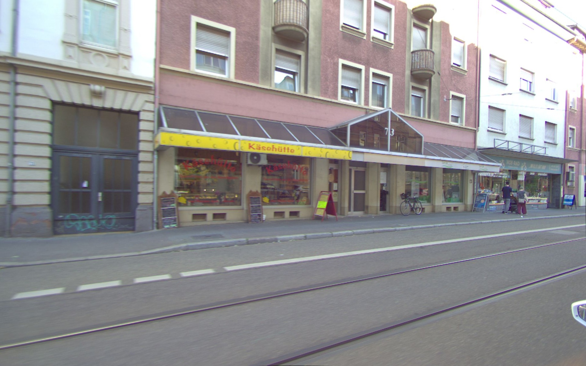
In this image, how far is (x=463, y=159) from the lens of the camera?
606 inches

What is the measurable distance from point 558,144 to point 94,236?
32359 millimetres

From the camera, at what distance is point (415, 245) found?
761 cm

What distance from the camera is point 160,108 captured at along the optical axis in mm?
9347

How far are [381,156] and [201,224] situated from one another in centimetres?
759

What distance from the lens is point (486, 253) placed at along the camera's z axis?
6.82 metres

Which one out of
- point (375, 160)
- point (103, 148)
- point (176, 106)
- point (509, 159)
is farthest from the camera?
point (509, 159)

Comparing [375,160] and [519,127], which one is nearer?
[375,160]

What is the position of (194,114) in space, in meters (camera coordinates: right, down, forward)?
(-3.26, -2.19, 9.70)

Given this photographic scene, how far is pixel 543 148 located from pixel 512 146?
273 inches

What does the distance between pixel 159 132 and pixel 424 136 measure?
43.8 ft

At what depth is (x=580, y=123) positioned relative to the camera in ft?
89.5

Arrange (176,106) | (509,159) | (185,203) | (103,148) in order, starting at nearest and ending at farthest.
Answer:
(103,148) < (176,106) < (185,203) < (509,159)

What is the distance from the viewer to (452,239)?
855cm

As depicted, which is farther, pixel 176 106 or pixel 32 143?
pixel 176 106

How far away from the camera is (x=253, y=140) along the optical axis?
31.2 feet

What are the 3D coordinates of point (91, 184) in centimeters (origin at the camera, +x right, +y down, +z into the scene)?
(-595, -1, 878)

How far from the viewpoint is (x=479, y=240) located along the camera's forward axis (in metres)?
8.40

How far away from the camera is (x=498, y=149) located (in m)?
18.9

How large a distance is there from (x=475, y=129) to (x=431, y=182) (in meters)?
5.18

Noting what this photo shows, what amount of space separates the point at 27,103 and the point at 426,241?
1113cm

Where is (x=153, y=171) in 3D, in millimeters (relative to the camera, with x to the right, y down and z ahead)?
(-4494, -417, 9491)

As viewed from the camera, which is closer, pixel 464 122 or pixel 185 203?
pixel 185 203
